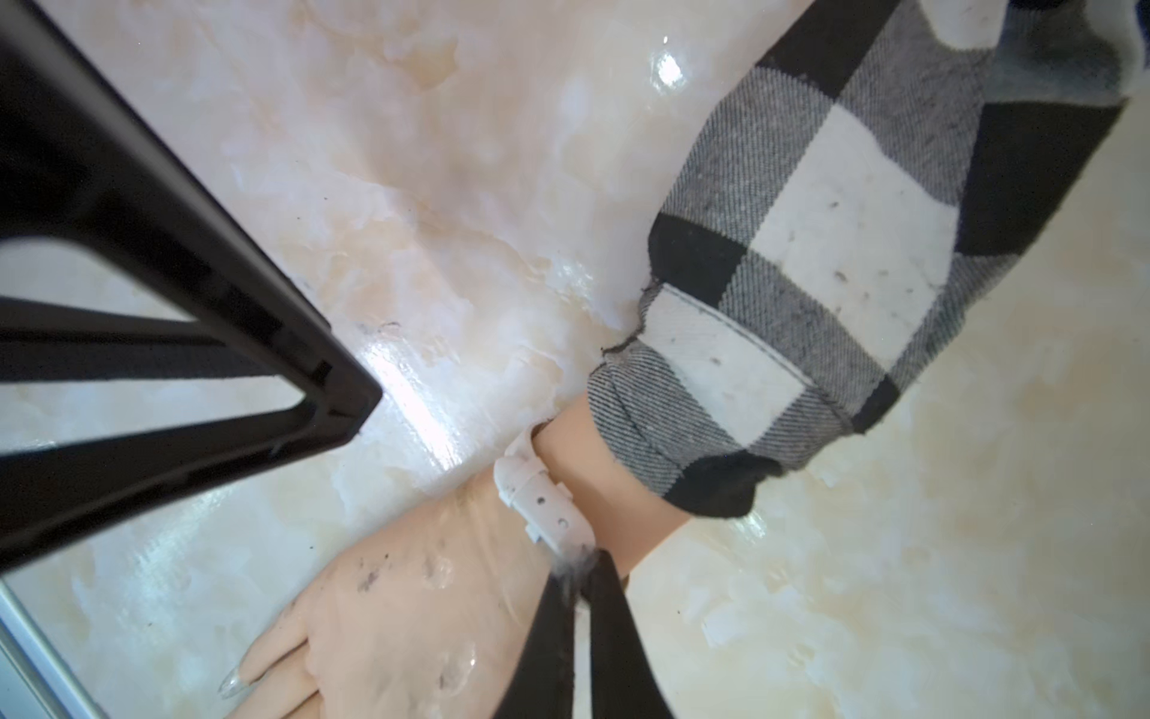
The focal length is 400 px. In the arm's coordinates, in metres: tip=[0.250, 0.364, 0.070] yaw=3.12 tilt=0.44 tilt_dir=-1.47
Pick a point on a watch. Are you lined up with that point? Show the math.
Watch: at (540, 499)
Where the gripper would land: (583, 494)
Error right in the picture: about -0.009 m
Error up in the picture: about 0.017 m
Picture right, in the arm's axes = (cos(yaw), sin(yaw)) = (cos(3.12), sin(3.12)) = (-1.000, 0.022)
Picture up, in the arm's axes = (-sin(yaw), cos(yaw)) = (-0.022, -1.000)
Move = error right * picture right + error up * picture up = -0.009 * (-1.000, 0.022) + 0.017 * (-0.022, -1.000) = (0.009, -0.017) m
New position = tip + move = (0.250, 0.364) + (0.009, -0.017) = (0.259, 0.347) m
Length of the move = sqrt(0.009^2 + (-0.017)^2) = 0.019 m
Lined up (within 0.02 m)? 0.019 < 0.02, so yes
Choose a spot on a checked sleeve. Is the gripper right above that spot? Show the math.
Checked sleeve: at (809, 280)
Where the gripper would land: (583, 494)
Error right in the picture: about 0.051 m
Error up in the picture: about 0.067 m
Picture right, in the arm's axes = (cos(yaw), sin(yaw)) = (cos(3.12), sin(3.12)) = (-1.000, 0.022)
Picture up, in the arm's axes = (-sin(yaw), cos(yaw)) = (-0.022, -1.000)
Move = error right * picture right + error up * picture up = 0.051 * (-1.000, 0.022) + 0.067 * (-0.022, -1.000) = (-0.052, -0.066) m
New position = tip + move = (0.250, 0.364) + (-0.052, -0.066) = (0.198, 0.298) m
Length of the move = sqrt((-0.052)^2 + (-0.066)^2) = 0.084 m
Lined up (within 0.02 m)? 0.084 >= 0.02, so no
